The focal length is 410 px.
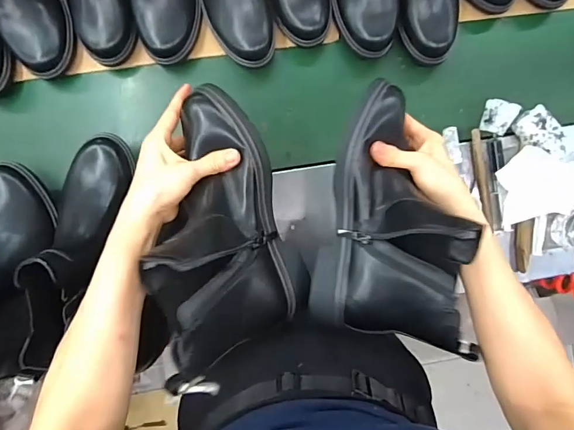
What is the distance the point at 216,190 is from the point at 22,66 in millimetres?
413

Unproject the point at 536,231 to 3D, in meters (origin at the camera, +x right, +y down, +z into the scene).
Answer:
(0.388, 0.026, 0.618)

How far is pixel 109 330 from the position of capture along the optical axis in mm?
370

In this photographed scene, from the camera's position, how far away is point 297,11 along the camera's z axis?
59.2cm

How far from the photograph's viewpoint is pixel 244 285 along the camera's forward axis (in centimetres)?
41.4

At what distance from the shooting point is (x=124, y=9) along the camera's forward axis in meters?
0.583

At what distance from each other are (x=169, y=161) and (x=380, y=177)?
22.2 centimetres

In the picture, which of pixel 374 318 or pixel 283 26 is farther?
pixel 283 26

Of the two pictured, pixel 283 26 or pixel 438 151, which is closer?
pixel 438 151

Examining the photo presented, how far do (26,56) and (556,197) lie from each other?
31.20 inches

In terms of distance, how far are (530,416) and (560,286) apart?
45.9 centimetres

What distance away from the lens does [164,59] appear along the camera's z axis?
0.614 m

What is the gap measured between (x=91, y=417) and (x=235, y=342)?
5.47 inches

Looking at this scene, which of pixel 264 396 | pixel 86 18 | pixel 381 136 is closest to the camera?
pixel 264 396

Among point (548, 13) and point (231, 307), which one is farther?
point (548, 13)

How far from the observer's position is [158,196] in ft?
1.322

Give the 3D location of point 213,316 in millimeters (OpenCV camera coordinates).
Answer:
(-70, 98, 396)

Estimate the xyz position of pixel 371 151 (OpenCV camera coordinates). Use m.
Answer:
(0.090, -0.067, 0.431)

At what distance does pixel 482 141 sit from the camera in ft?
2.010

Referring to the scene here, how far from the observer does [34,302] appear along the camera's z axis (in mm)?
456

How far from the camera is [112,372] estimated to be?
0.365 m

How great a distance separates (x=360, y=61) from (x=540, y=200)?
352mm

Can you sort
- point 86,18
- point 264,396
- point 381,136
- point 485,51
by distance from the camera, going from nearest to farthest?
point 264,396 → point 381,136 → point 86,18 → point 485,51
